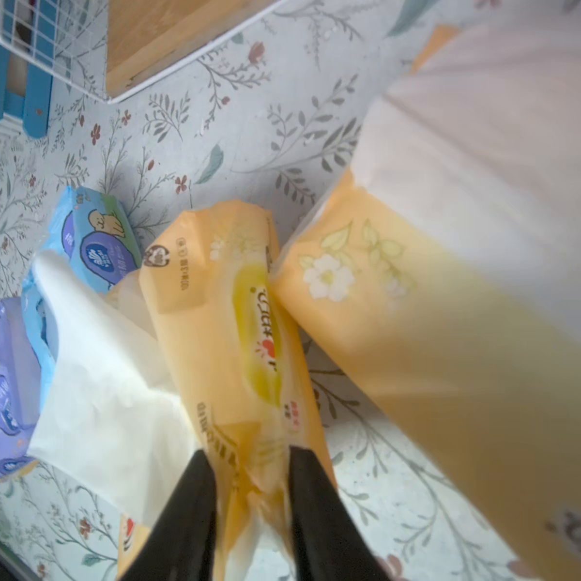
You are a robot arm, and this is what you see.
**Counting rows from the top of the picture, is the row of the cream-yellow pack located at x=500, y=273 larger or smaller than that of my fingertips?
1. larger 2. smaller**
2

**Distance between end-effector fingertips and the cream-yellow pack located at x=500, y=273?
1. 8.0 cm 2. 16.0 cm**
1

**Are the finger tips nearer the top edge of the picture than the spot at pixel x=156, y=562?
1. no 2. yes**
2

